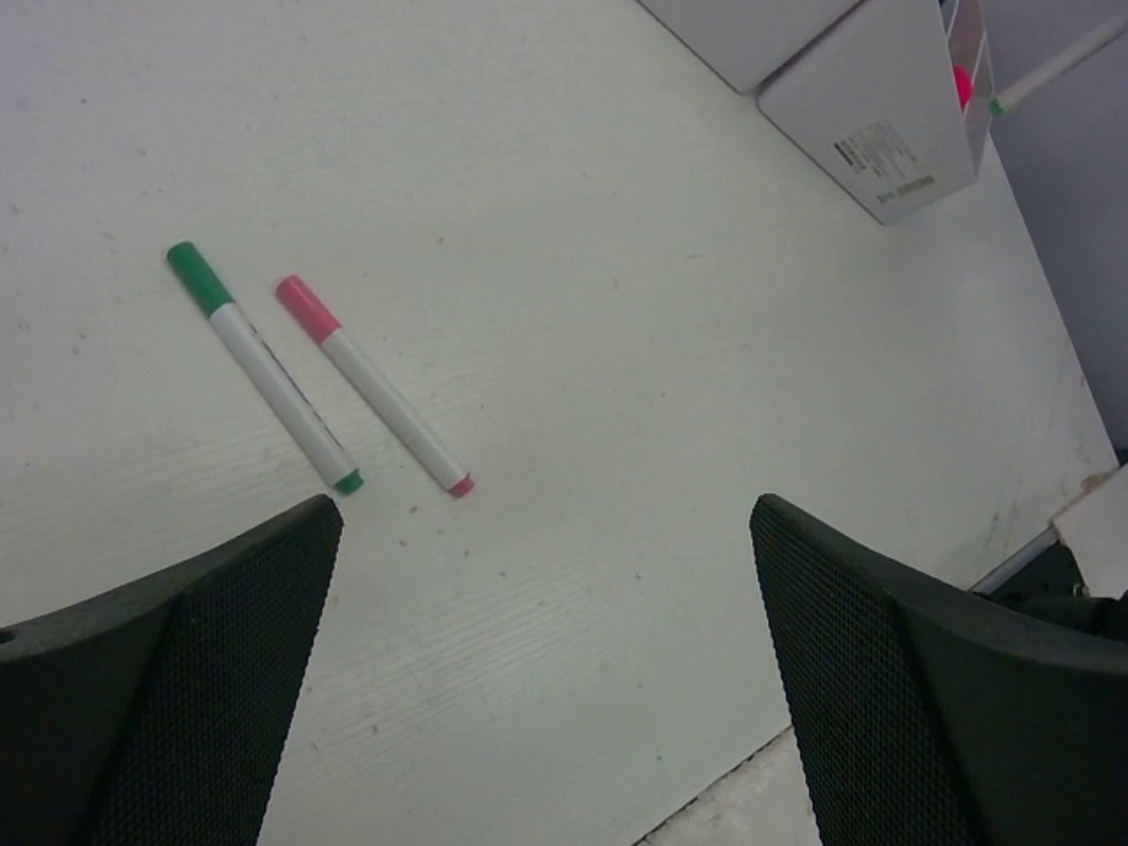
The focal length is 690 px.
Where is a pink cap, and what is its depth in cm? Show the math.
Location: (295, 295)
Edges: (282, 281), (329, 333)
Span in the image = sqrt((329 - 282)**2 + (333 - 281)**2) = 70 px
True span ~ 3.0 cm
Distance from the camera = focal length * true span / span in the image = 690 * 3.0 / 70 = 29.6 cm
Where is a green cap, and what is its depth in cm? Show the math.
Location: (185, 259)
Edges: (174, 245), (219, 306)
Span in the image = sqrt((219 - 174)**2 + (306 - 245)**2) = 76 px
True span ~ 3.0 cm
Distance from the camera = focal length * true span / span in the image = 690 * 3.0 / 76 = 27.2 cm
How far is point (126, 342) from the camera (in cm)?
26.9
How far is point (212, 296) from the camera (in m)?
0.28
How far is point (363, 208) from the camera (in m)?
0.33
